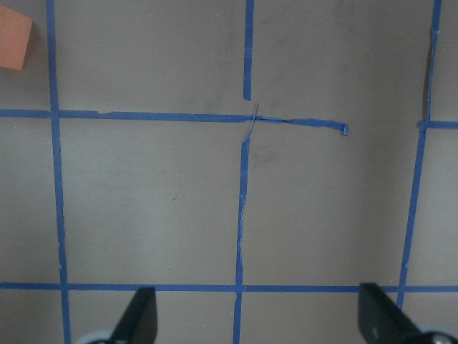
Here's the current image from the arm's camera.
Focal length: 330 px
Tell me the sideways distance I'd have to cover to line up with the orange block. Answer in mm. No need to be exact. left: 259 mm
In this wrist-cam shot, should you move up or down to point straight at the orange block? up
